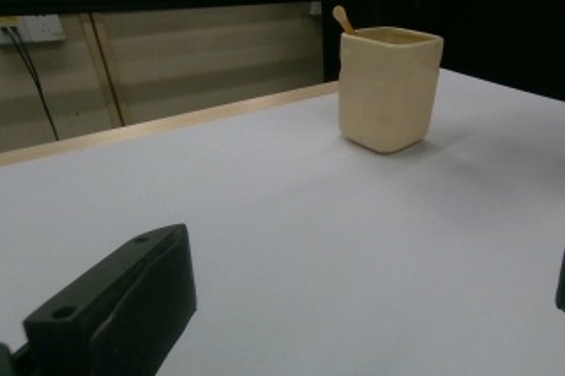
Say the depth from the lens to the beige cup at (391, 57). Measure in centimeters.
Its depth is about 34.5 cm.
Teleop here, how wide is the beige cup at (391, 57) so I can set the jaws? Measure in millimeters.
My estimate is 98 mm.
